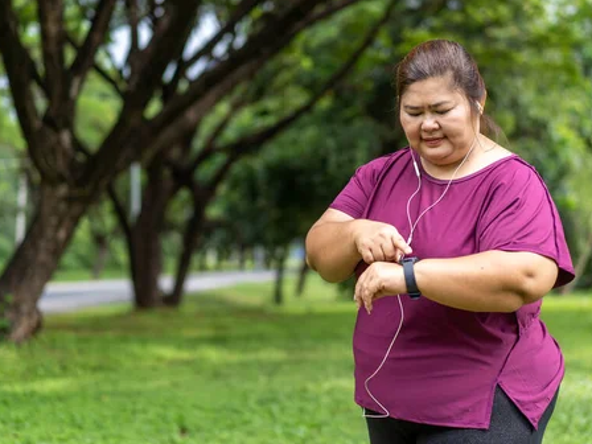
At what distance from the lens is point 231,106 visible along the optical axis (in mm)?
19013

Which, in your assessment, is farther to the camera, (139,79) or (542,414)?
(139,79)

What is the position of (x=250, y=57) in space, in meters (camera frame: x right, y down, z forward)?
(-0.54, -1.94, 11.20)

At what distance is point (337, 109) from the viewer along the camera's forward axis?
2093 cm

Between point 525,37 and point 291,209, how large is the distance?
7796 millimetres

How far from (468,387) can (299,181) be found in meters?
19.9

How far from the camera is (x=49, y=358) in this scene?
10.3m

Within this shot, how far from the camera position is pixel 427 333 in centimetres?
239

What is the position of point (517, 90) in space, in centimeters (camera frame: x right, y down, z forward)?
(445, -264, 1902)

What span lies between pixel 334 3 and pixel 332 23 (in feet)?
23.3

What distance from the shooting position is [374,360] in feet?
8.18

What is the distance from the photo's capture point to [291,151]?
21596 millimetres

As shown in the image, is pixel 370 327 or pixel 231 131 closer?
pixel 370 327

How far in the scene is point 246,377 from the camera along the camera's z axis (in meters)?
9.99

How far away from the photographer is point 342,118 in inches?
815

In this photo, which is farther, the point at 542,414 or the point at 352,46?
the point at 352,46

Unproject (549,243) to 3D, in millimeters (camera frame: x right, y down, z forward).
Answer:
(612, 53, 2285)

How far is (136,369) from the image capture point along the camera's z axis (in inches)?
412

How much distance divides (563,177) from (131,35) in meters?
15.2

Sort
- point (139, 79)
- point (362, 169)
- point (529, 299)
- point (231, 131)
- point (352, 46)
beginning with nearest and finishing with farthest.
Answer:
1. point (529, 299)
2. point (362, 169)
3. point (139, 79)
4. point (352, 46)
5. point (231, 131)

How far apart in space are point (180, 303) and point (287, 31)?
11.3 meters

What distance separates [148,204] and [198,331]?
486 centimetres

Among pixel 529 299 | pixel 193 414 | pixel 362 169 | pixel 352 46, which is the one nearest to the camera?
pixel 529 299
